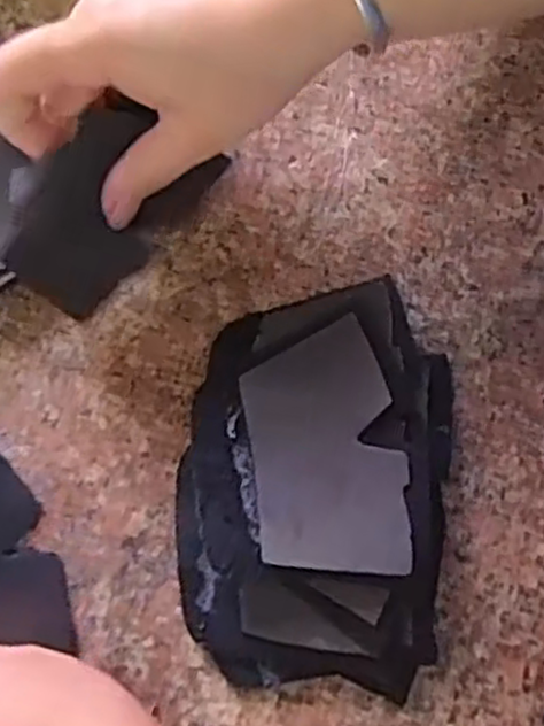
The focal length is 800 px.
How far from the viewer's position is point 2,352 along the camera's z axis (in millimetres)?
348

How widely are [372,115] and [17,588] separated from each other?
0.23 meters

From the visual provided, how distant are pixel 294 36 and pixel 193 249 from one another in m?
0.11

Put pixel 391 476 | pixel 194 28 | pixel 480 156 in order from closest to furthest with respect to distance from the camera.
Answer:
pixel 194 28 < pixel 391 476 < pixel 480 156

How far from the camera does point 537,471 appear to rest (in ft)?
1.05

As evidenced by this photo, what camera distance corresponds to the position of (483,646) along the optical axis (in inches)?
12.44

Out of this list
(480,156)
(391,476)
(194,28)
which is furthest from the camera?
(480,156)

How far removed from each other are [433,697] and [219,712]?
7.6 cm

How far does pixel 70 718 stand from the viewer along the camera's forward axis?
0.25 m

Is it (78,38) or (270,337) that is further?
(270,337)

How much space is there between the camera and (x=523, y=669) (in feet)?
1.03

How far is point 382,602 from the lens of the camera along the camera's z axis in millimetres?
304

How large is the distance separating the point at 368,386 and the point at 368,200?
0.09 metres

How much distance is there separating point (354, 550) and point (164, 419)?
0.09 metres

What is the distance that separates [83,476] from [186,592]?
59mm

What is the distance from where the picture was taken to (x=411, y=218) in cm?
34.0

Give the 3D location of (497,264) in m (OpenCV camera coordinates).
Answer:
(0.097, -0.042, 0.333)

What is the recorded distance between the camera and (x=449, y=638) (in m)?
0.32

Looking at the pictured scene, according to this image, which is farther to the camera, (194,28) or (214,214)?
(214,214)

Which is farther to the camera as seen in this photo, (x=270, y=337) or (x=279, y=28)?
(x=270, y=337)

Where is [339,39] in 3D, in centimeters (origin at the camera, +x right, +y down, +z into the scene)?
(2.3, -11.6, 27.3)

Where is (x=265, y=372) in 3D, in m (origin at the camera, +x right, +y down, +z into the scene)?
(-0.001, 0.002, 0.316)

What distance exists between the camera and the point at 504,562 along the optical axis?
1.045 ft
